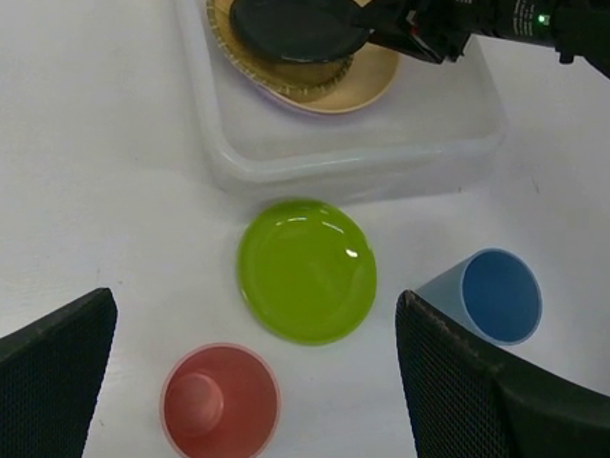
Interpolating halfway from the blue cup at (491, 292) toward the red cup at (219, 395), is the new point to the right or left of where you started?
Left

In standard image coordinates, where y grows downward, which of the blue cup at (491, 292) or the red cup at (219, 395) has the larger y value?
The red cup

If this image were a map with north pointing down, which of the red cup at (219, 395) or the blue cup at (491, 292) would lie further north?
The red cup

